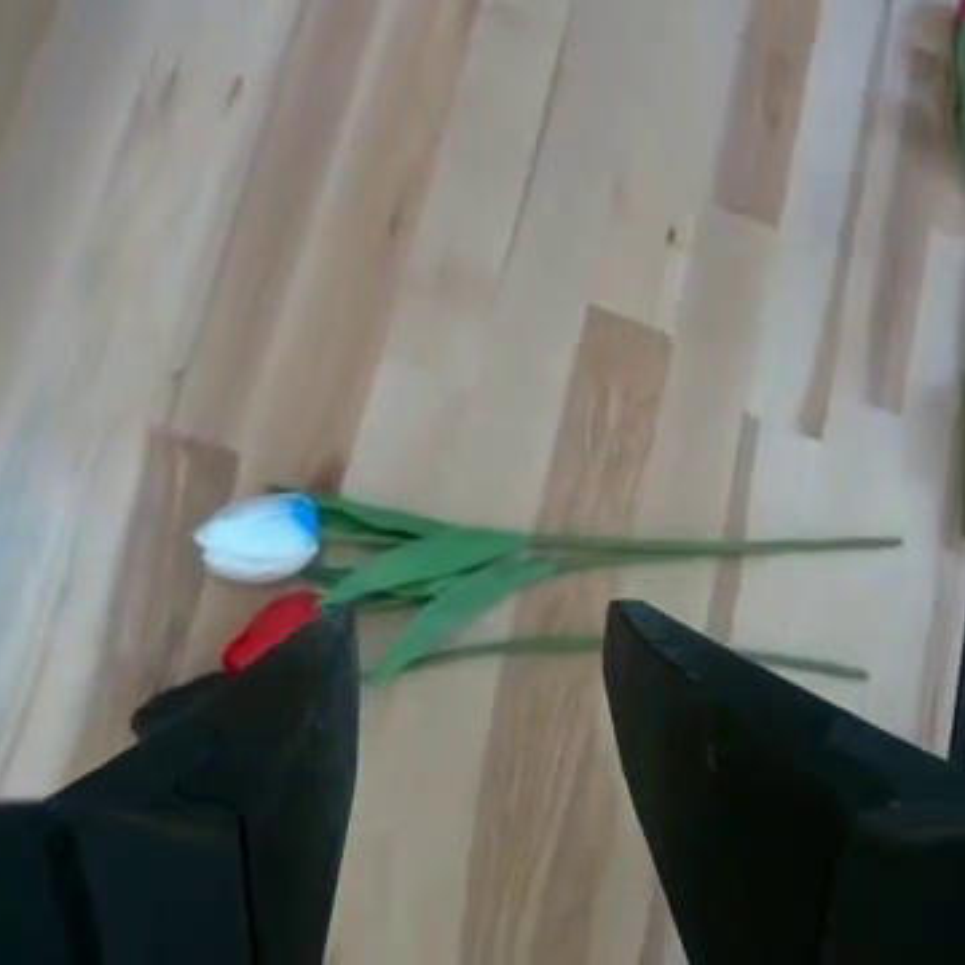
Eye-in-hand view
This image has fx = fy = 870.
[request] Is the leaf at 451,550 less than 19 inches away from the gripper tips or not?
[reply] yes
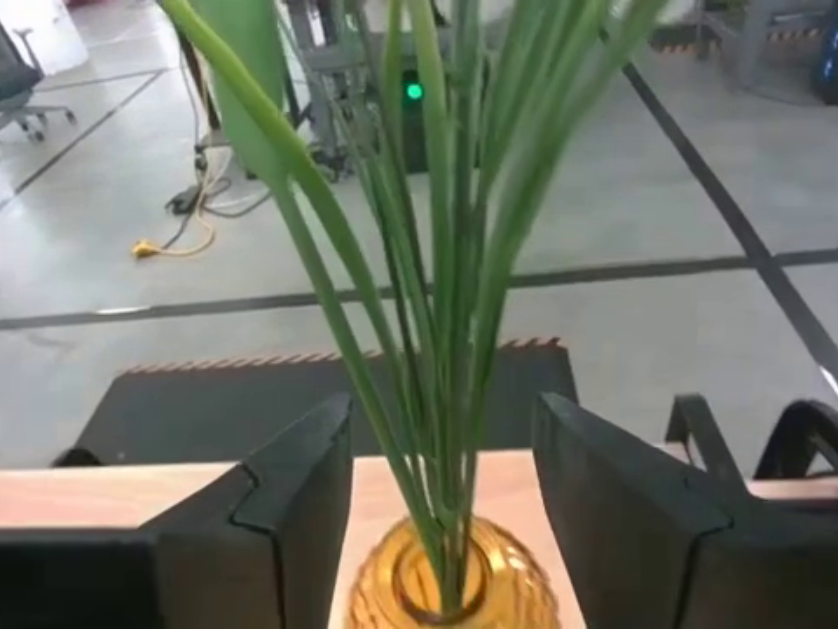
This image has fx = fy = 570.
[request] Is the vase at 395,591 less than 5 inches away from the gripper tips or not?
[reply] yes
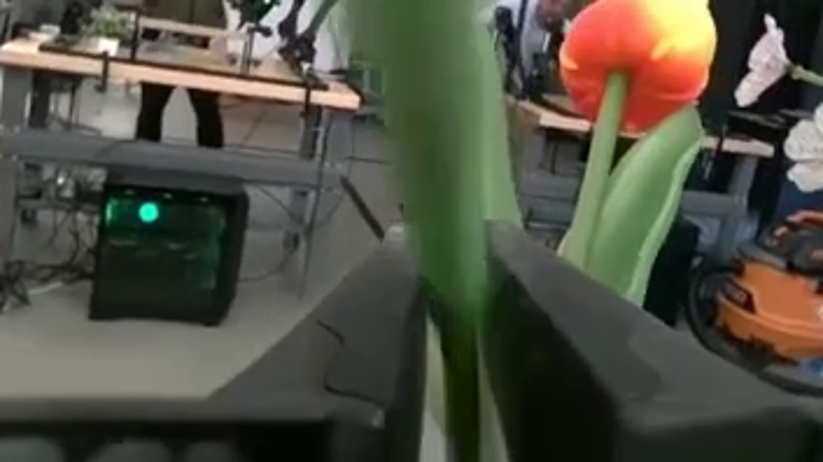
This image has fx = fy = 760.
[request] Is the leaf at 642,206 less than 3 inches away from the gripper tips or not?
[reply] yes
